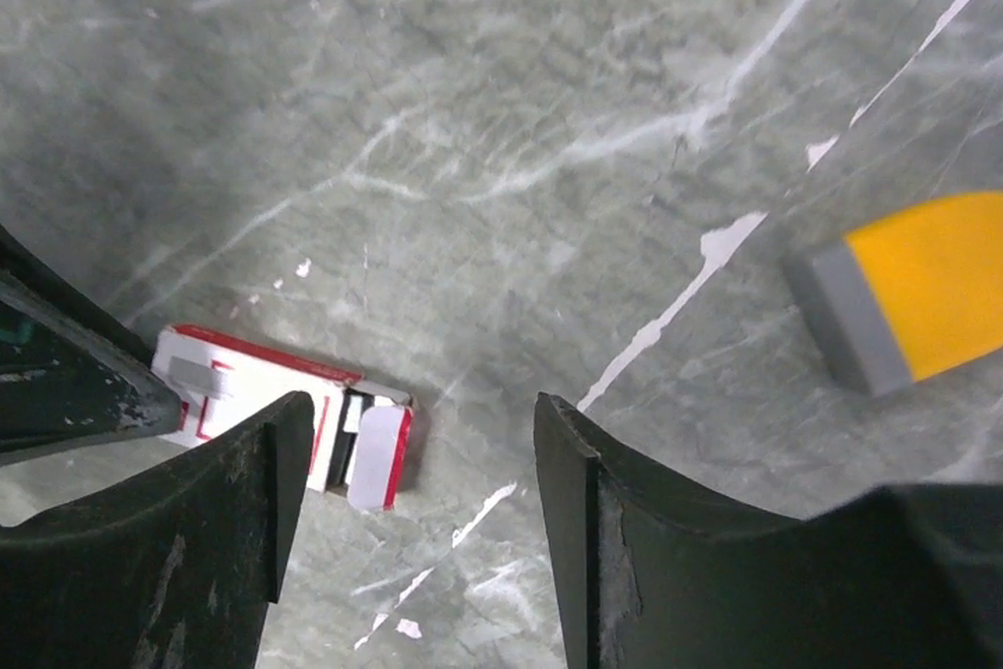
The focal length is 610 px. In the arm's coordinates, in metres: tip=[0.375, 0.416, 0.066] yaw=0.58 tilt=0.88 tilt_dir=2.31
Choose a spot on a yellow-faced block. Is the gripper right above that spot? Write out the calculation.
Yellow-faced block: at (941, 254)
Where the gripper would land: (458, 387)
Offset right in the picture ≈ 0.130 m
Offset up in the picture ≈ 0.038 m
Picture right, in the arm's axes = (cos(yaw), sin(yaw)) = (cos(0.58), sin(0.58)) = (0.836, 0.548)
Picture up, in the arm's axes = (-sin(yaw), cos(yaw)) = (-0.548, 0.836)
Move = offset right × picture right + offset up × picture up = 0.130 × (0.836, 0.548) + 0.038 × (-0.548, 0.836) = (0.088, 0.103) m
Goal = tip + move = (0.375, 0.416) + (0.088, 0.103) = (0.463, 0.519) m
Distance to move = √(0.088² + 0.103²) = 0.135 m
Lined up (within 0.02 m)? 0.135 ≥ 0.02, so no
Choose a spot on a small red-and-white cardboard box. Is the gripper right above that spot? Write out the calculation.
Small red-and-white cardboard box: at (231, 375)
Where the gripper would land: (458, 387)
Offset right in the picture ≈ -0.072 m
Offset up in the picture ≈ 0.004 m
Picture right, in the arm's axes = (cos(yaw), sin(yaw)) = (cos(0.58), sin(0.58)) = (0.836, 0.548)
Picture up, in the arm's axes = (-sin(yaw), cos(yaw)) = (-0.548, 0.836)
Move = offset right × picture right + offset up × picture up = -0.072 × (0.836, 0.548) + 0.004 × (-0.548, 0.836) = (-0.062, -0.036) m
Goal = tip + move = (0.375, 0.416) + (-0.062, -0.036) = (0.313, 0.380) m
Distance to move = √((-0.062)² + (-0.036)²) = 0.072 m
Lined up (within 0.02 m)? 0.072 ≥ 0.02, so no
